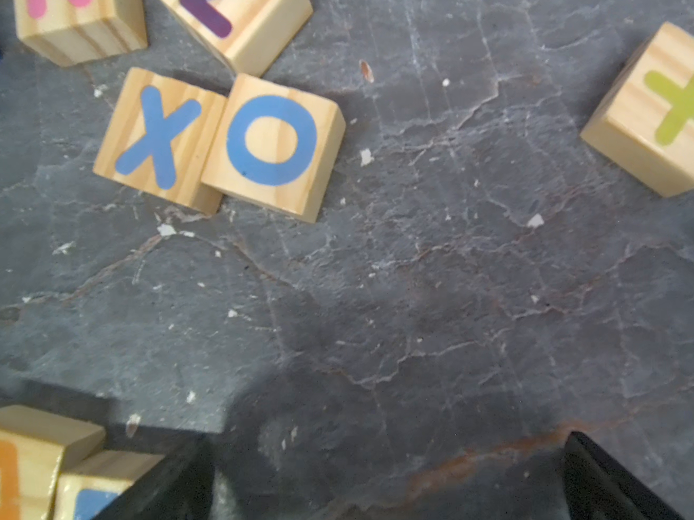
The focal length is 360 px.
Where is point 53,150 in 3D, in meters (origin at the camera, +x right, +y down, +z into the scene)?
(-0.093, -0.033, 0.125)

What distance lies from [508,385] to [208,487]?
82mm

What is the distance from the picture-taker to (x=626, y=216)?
94mm

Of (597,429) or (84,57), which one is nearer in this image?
(597,429)

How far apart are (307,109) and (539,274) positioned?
3.06 inches

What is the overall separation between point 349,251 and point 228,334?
0.043m

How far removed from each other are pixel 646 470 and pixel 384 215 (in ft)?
0.320

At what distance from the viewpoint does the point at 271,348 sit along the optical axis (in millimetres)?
107

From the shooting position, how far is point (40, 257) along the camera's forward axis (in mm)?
122

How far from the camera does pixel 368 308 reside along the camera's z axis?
0.340 feet

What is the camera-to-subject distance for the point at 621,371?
0.090 m

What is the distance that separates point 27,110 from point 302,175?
0.328 ft

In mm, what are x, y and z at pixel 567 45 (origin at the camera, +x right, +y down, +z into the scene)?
(67, -61, 100)

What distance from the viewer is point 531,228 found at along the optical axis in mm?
98

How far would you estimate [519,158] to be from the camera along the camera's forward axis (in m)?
0.100

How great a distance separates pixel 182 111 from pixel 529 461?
0.131 m

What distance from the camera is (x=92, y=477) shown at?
3.80 inches

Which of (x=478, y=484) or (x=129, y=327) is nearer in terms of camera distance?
(x=478, y=484)

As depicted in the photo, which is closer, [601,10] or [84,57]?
[601,10]

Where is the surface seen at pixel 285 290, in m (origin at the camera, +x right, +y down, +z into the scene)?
(-0.018, 0.008, 0.108)

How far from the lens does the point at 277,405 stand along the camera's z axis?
106mm
